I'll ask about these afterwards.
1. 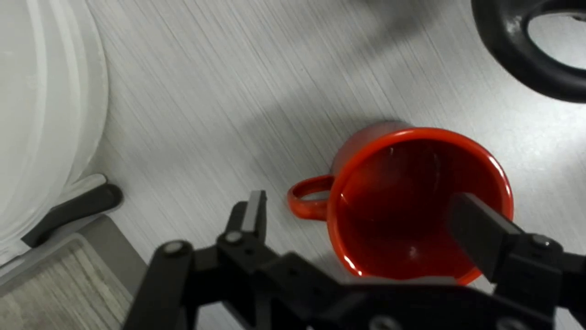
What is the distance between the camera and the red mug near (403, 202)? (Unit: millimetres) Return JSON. {"answer_mm": 248}
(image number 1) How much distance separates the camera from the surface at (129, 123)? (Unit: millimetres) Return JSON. {"answer_mm": 260}
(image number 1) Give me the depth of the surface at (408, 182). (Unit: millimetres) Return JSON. {"answer_mm": 244}
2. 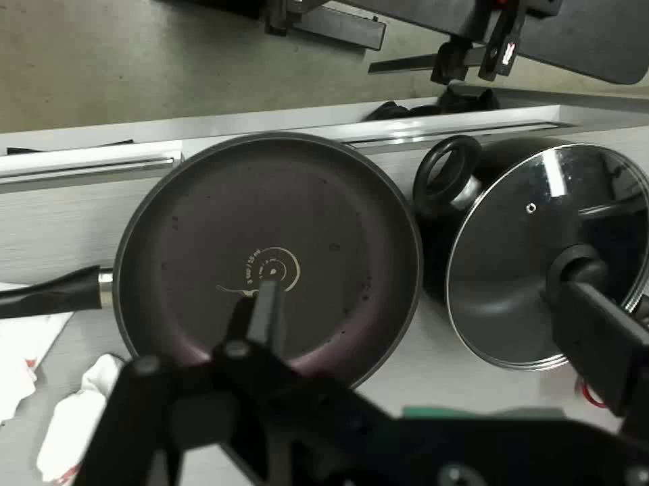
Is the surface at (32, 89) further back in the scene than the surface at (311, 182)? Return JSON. {"answer": true}
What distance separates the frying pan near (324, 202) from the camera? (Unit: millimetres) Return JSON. {"answer_mm": 548}
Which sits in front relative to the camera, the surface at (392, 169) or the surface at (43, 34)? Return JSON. {"answer": "surface at (392, 169)"}
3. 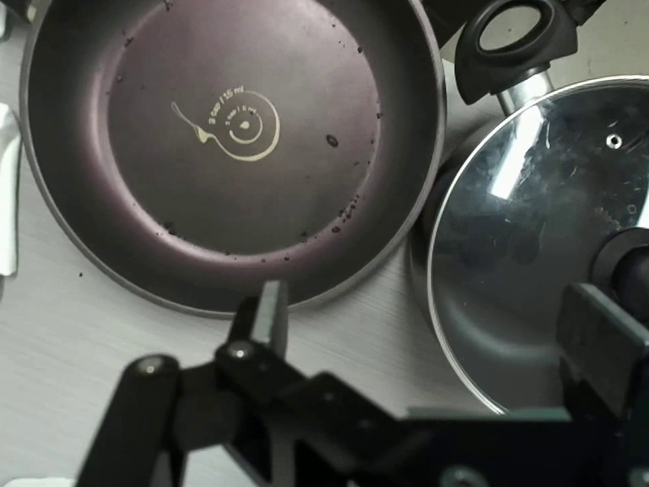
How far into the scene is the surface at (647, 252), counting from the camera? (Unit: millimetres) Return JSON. {"answer_mm": 293}
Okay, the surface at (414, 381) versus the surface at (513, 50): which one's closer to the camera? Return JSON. {"answer": "surface at (513, 50)"}
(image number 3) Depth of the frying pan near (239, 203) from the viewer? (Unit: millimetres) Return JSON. {"answer_mm": 441}
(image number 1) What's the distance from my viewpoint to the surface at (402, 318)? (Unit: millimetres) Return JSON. {"answer_mm": 78}
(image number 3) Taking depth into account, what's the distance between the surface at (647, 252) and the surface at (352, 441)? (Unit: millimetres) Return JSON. {"answer_mm": 284}
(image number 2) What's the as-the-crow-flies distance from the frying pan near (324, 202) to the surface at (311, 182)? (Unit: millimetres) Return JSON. {"answer_mm": 28}
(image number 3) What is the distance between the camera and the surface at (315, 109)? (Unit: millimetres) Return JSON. {"answer_mm": 432}
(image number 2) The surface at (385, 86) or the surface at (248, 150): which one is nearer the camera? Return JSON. {"answer": "surface at (248, 150)"}
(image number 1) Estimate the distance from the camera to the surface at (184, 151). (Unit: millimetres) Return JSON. {"answer_mm": 260}
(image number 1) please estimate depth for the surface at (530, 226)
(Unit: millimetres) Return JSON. {"answer_mm": 244}
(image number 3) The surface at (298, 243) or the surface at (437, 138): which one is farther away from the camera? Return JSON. {"answer": "surface at (298, 243)"}
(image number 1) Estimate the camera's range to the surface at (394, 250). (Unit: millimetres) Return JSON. {"answer_mm": 217}
